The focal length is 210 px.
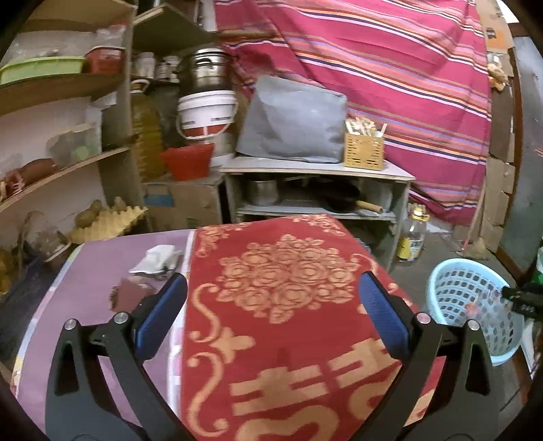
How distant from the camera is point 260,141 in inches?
36.19

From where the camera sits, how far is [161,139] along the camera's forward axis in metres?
0.88

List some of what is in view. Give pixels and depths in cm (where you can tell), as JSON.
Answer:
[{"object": "grey low shelf", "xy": [316, 170], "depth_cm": 72.9}, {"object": "dark brown scrap", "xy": [131, 293], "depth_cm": 21.5}, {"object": "basket", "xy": [472, 305]}, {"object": "purple tabletop", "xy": [88, 271]}, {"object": "white crumpled wrapper", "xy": [158, 260], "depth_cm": 32.6}, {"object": "wooden utensil box", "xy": [364, 149], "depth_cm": 70.6}]

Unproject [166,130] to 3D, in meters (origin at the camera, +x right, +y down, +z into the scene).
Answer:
(-0.565, -0.457, 0.956)

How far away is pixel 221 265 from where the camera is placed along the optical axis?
0.36 m

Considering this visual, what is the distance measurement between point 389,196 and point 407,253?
1.430 ft

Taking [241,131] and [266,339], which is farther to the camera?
[241,131]

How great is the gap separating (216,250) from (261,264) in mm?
96

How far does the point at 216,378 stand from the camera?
17.5 centimetres

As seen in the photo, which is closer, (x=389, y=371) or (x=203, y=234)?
(x=389, y=371)

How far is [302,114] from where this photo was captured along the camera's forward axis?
0.74 m

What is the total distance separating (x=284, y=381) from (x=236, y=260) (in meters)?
0.24

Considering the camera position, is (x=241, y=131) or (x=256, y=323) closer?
(x=256, y=323)

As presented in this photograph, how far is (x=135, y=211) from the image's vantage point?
71.6 cm

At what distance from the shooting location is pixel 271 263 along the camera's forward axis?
36.3cm

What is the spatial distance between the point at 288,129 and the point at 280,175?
8.62 inches

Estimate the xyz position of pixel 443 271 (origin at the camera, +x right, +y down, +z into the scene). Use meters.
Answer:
(0.326, 0.104, 0.287)

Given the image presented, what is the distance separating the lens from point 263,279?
0.33 m
